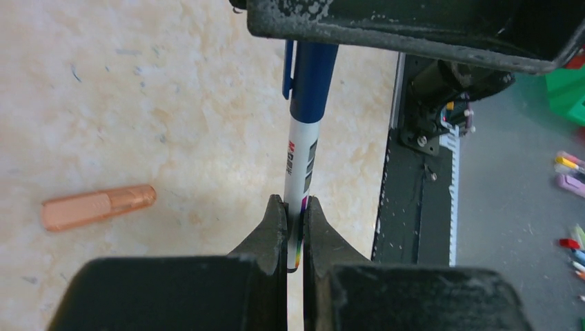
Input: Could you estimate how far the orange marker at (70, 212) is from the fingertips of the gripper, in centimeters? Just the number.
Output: 21.2
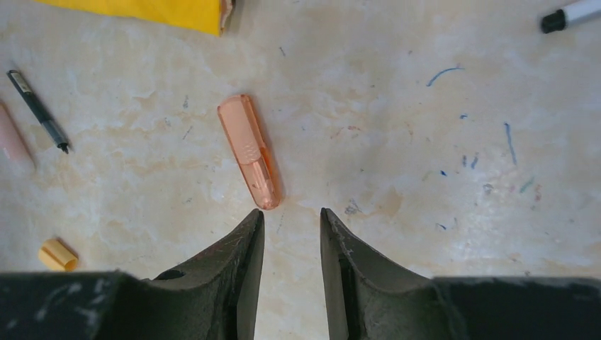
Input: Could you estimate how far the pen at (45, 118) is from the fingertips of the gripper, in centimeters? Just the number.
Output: 30.1
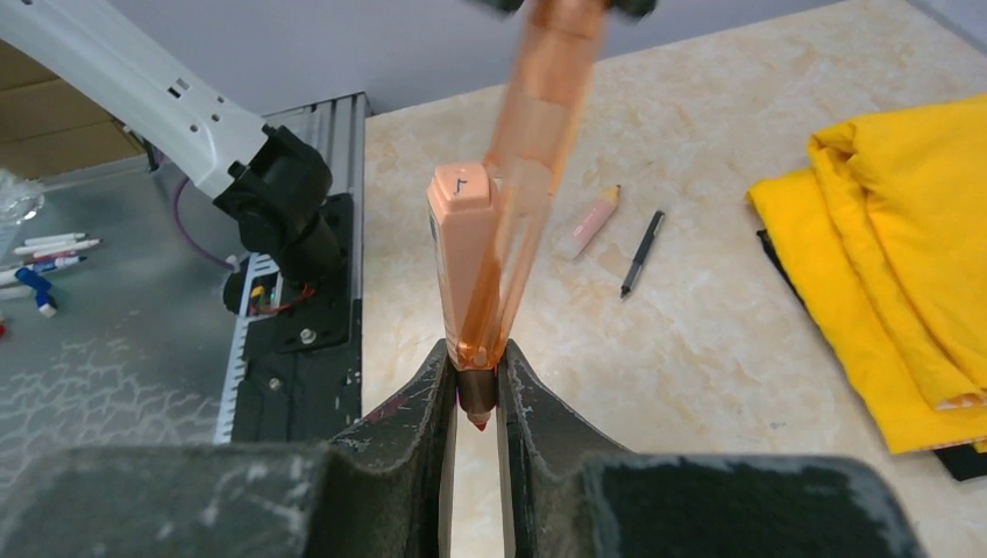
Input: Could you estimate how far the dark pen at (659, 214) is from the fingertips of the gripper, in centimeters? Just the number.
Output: 37.9
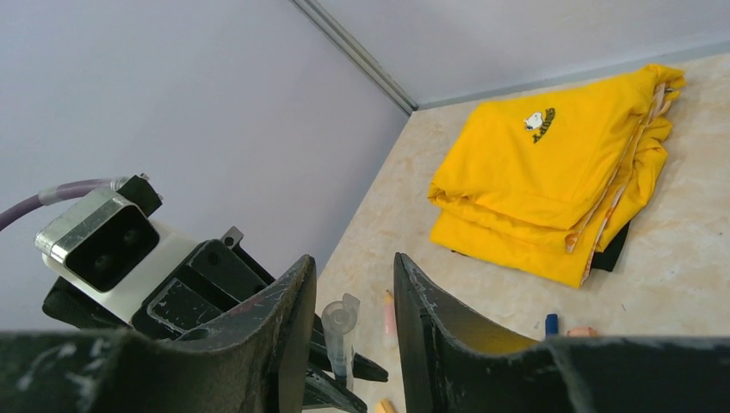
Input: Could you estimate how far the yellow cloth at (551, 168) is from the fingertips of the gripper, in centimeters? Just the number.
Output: 42.2
